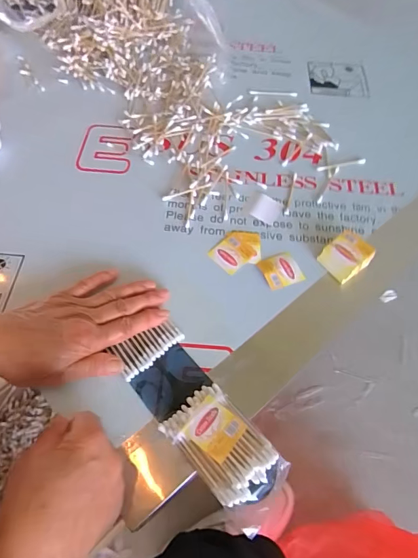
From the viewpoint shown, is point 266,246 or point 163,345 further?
point 266,246

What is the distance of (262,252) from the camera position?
0.443 meters

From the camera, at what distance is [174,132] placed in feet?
1.721

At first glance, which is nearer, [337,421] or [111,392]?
[111,392]

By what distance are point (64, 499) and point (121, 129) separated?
0.454 m

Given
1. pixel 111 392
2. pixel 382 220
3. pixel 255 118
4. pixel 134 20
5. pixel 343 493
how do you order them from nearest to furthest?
pixel 111 392
pixel 382 220
pixel 255 118
pixel 134 20
pixel 343 493

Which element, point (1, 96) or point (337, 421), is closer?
point (1, 96)

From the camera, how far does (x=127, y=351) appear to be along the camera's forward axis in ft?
1.206

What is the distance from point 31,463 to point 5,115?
492 mm

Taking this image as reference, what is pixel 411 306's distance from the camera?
3.018ft

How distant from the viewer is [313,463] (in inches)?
29.28

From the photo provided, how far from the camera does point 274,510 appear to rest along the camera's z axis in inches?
25.70

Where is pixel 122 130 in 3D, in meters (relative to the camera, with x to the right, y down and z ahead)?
(-0.121, -0.207, 0.531)

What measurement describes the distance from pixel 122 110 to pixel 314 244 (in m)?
0.335

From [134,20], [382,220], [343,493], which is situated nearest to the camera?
[382,220]

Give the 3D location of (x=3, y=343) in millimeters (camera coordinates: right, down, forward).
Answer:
(-175, 54, 323)

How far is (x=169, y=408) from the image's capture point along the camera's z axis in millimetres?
343

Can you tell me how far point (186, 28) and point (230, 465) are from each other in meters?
0.664

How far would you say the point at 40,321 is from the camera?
1.133ft

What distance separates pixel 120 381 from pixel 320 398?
0.577 metres

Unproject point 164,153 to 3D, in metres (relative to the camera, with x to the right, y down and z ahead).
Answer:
(-0.059, -0.166, 0.505)

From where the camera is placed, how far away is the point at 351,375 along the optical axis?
831 mm

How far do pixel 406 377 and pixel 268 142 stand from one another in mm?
626
